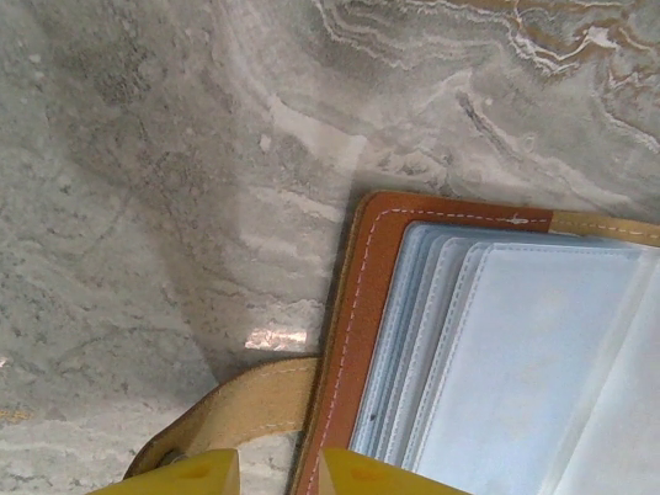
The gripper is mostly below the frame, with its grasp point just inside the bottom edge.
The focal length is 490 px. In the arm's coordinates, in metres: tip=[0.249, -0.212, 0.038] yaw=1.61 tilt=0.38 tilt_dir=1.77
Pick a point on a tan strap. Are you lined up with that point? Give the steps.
Tan strap: at (264, 403)
Going straight down, the gripper lands at: (242, 408)
Gap right in the picture ≈ 0.006 m
Gap up in the picture ≈ 0.000 m
Picture right, in the arm's axes = (cos(yaw), sin(yaw)) = (cos(1.61), sin(1.61)) = (-0.039, 0.999)
Picture up, in the arm's axes = (-sin(yaw), cos(yaw)) = (-0.999, -0.039)
Move = gap right × picture right + gap up × picture up = 0.006 × (-0.039, 0.999) + 0.000 × (-0.999, -0.039) = (0.000, 0.006) m
Target = tip + move = (0.249, -0.212) + (0.000, 0.006) = (0.249, -0.206) m
Length of the move = √(0.000² + 0.006²) = 0.006 m
Lined up (within 0.02 m)? 0.006 < 0.02, so yes
